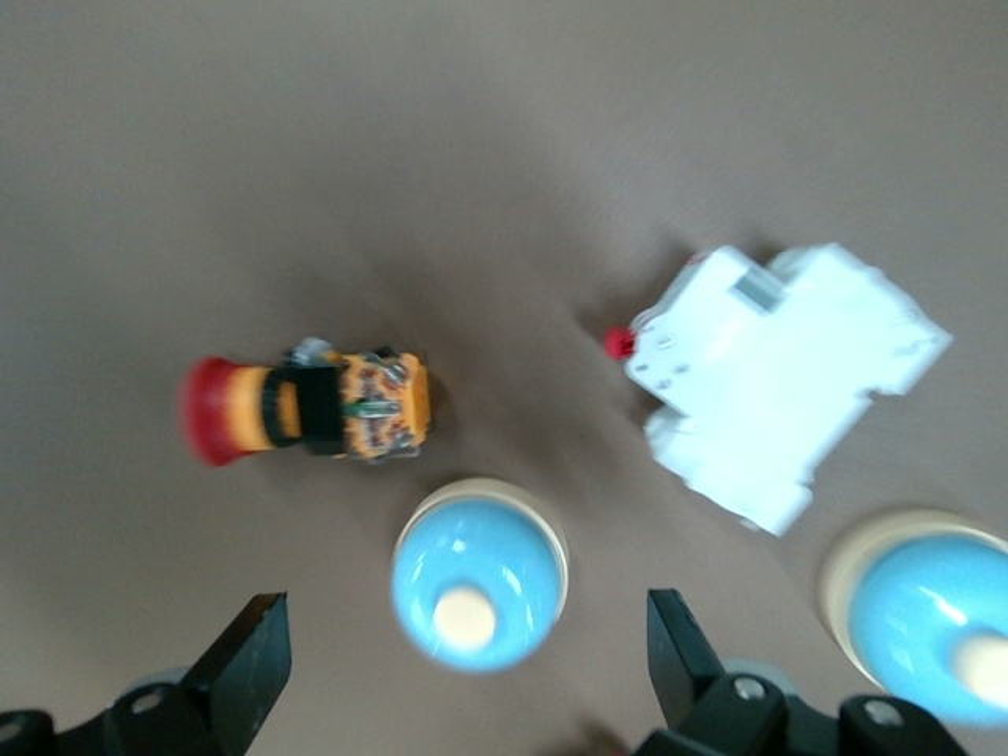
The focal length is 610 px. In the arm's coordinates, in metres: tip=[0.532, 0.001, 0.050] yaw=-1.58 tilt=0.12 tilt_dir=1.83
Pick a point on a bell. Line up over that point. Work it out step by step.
Bell: at (478, 575)
Where the gripper would land: (483, 555)
Gap right in the picture ~ -0.002 m
Gap up in the picture ~ -0.006 m
Picture right, in the arm's axes = (cos(yaw), sin(yaw)) = (cos(-1.58), sin(-1.58)) = (-0.009, -1.000)
Picture up, in the arm's axes = (-sin(yaw), cos(yaw)) = (1.000, -0.009)
Move = gap right * picture right + gap up * picture up = -0.002 * (-0.009, -1.000) + (-0.006) * (1.000, -0.009) = (-0.006, 0.002) m
New position = tip + move = (0.532, 0.001) + (-0.006, 0.002) = (0.526, 0.003) m
Distance to move = sqrt((-0.006)**2 + 0.002**2) = 0.006 m
Lined up already (within 0.02 m)? 0.006 < 0.02, so yes
